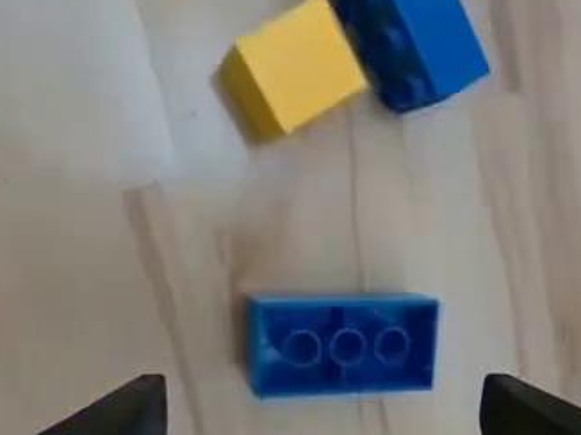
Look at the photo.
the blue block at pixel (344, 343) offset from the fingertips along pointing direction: 8.3 cm
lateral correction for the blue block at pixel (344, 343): right
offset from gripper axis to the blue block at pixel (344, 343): right by 1.5 cm, then down by 2.6 cm
